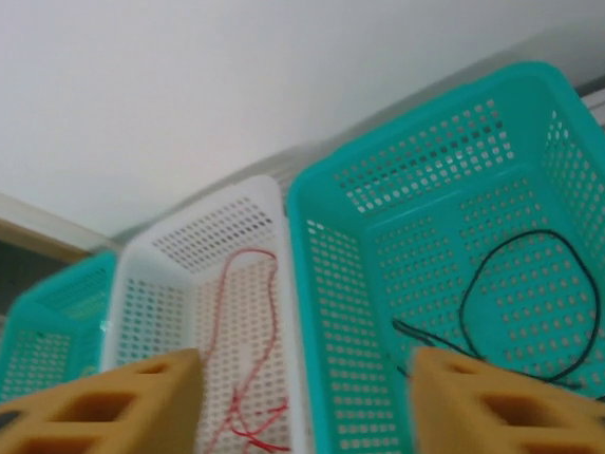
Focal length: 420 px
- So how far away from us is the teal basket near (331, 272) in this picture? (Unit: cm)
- 40.9 centimetres
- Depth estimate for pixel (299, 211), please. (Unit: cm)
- 41.7 centimetres
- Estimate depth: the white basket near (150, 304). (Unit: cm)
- 55.3 centimetres
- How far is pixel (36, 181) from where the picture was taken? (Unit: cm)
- 55.5 centimetres
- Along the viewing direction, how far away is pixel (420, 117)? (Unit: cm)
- 37.9 centimetres
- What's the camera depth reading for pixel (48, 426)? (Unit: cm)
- 6.2 centimetres
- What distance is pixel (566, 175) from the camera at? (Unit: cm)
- 34.3 centimetres
